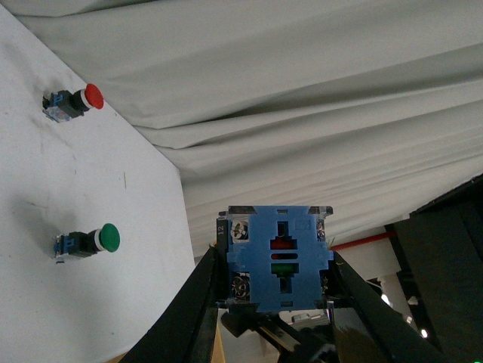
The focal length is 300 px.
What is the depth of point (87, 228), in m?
0.456
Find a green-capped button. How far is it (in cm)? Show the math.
Pixel: (109, 238)
Edges: (109, 223), (109, 251)
Size in the image = 251 - 223 = 28 px
Actual size: about 3.6 cm
Depth = focal length * actual size / size in the image = 300 * 3.6 / 28 = 38.6 cm
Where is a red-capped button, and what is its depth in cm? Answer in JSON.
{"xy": [94, 97], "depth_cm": 43.9}
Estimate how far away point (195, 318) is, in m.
0.068
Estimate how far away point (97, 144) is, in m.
0.541
